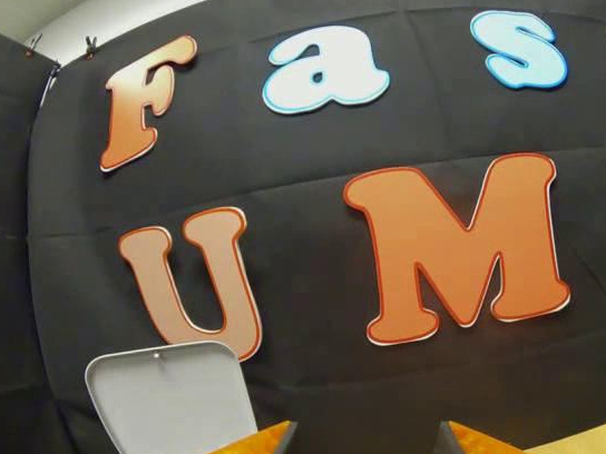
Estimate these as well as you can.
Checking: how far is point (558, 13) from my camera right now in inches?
20.9 inches
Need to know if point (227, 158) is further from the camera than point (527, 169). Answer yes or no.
yes
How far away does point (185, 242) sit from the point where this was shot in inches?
27.0 inches
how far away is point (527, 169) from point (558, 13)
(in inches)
20.0 inches
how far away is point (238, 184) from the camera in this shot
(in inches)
26.3 inches
